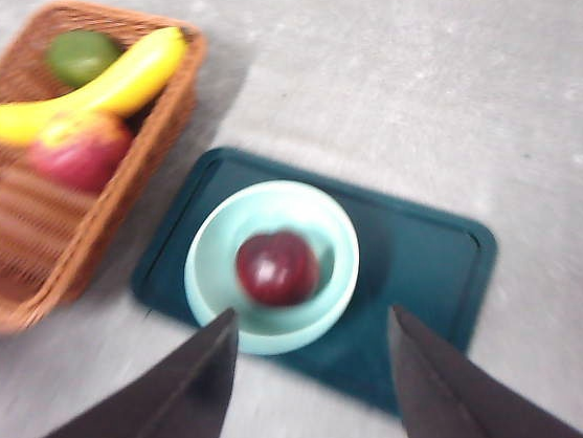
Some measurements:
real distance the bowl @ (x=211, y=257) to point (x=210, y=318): 0.05 m.
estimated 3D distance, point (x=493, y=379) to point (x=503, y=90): 0.39 m.
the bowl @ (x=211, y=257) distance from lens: 0.35 m.
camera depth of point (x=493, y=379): 0.08 m.
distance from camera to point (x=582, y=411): 0.31 m.
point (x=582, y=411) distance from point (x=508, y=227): 0.13 m.
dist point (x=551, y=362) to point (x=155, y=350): 0.29 m.
